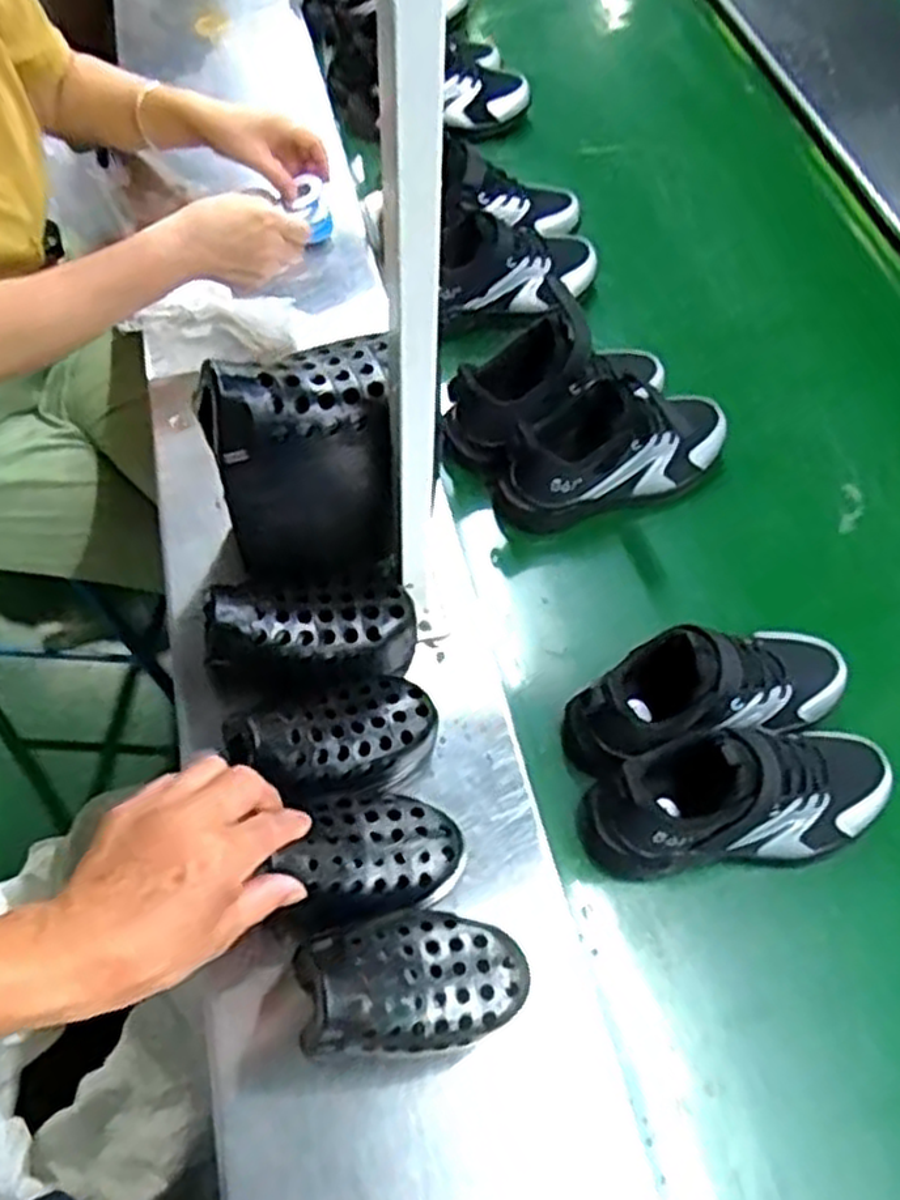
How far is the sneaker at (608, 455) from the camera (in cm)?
77.6
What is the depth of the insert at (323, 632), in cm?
64.2
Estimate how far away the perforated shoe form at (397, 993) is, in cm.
48.9
